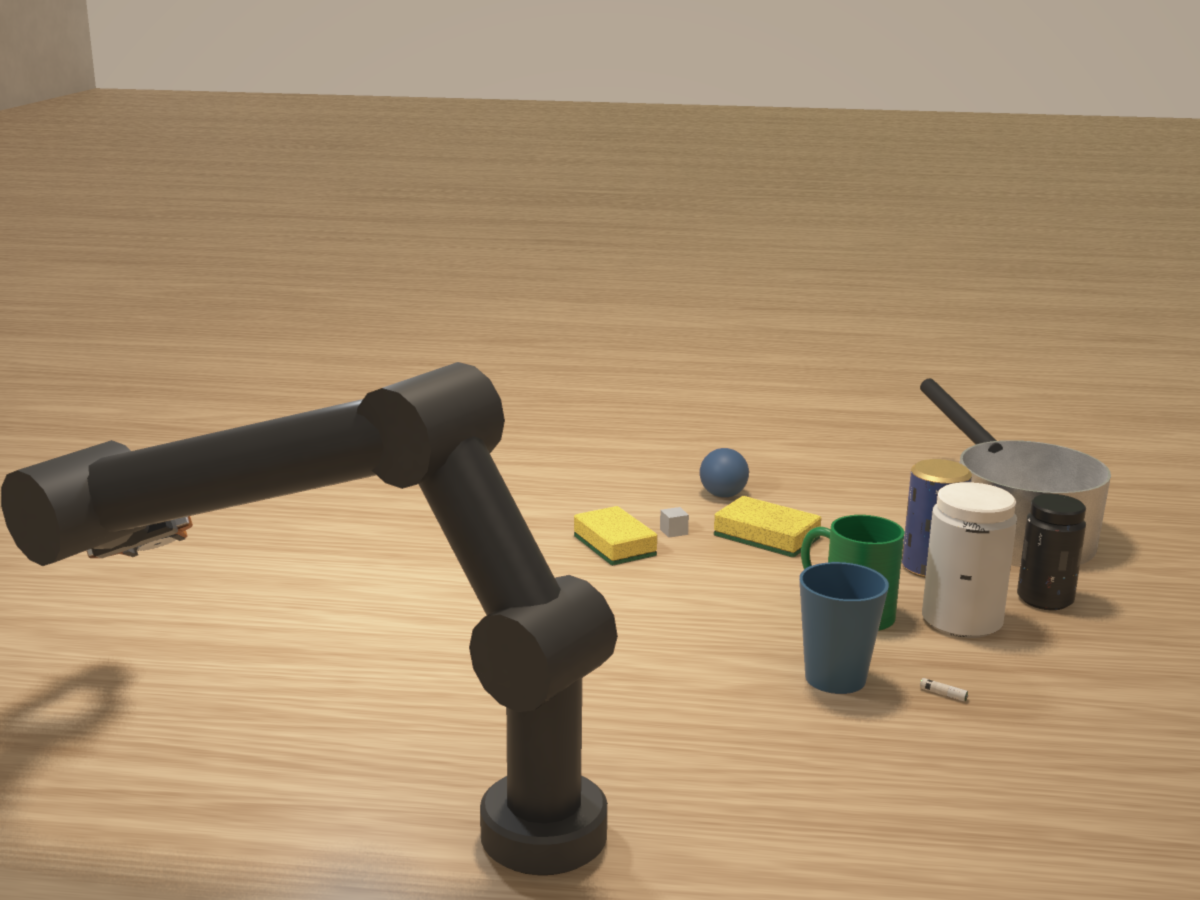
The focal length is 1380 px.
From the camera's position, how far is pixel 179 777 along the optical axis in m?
1.163

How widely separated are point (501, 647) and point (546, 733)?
0.259 feet

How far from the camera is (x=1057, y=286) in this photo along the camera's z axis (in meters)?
2.851

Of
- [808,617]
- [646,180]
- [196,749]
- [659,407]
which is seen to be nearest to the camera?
[196,749]

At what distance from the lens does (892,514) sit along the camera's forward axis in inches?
67.50

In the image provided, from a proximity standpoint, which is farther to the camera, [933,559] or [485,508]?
[933,559]

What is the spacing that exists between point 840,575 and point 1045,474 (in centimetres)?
48.7

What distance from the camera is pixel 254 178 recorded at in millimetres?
3926

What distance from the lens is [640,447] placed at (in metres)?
1.924

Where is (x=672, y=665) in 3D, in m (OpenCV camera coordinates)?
(0.071, 0.212, 1.353)

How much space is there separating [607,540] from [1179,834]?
2.219 feet

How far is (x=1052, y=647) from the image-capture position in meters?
1.399

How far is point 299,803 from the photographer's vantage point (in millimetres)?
1131

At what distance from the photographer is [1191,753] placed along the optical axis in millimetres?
1220

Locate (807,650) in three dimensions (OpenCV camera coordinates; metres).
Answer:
(0.197, 0.190, 1.310)

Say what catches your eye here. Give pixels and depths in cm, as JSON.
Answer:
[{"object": "jar", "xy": [969, 559], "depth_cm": 137.9}, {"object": "sponge", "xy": [765, 525], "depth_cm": 160.4}]

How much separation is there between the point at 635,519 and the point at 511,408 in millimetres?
509
